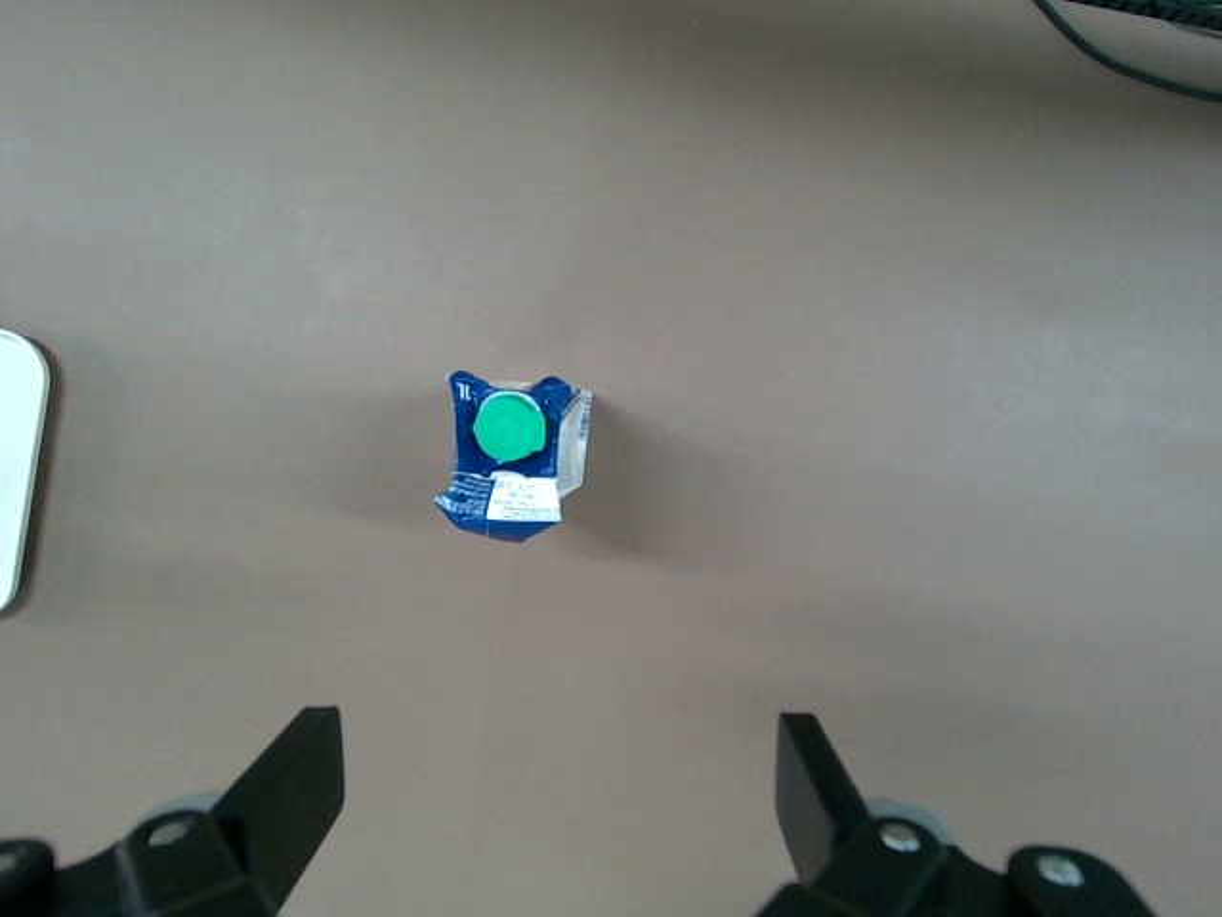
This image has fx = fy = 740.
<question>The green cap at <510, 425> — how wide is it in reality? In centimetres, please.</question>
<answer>3.3</answer>
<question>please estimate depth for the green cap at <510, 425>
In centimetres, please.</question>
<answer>34.6</answer>
